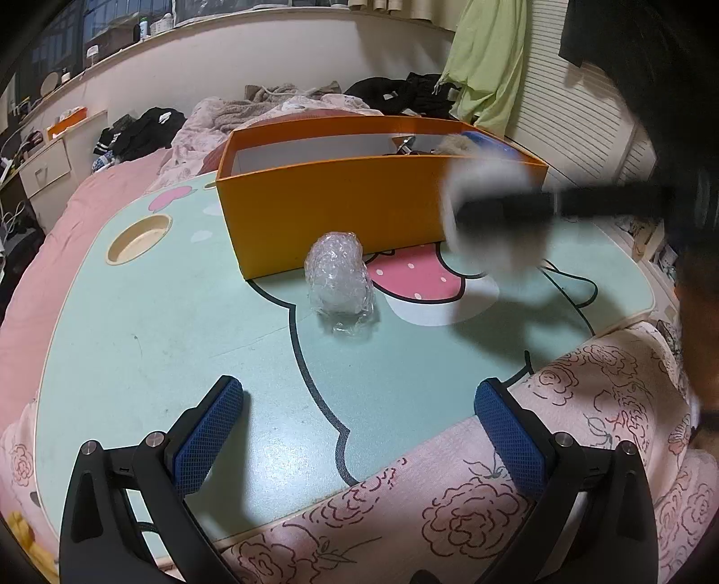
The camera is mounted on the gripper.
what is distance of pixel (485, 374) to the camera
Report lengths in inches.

4.8 inches

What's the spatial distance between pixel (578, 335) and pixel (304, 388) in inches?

6.9 inches

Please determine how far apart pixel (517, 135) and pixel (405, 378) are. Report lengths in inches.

48.0 inches

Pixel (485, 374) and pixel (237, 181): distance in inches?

6.0 inches

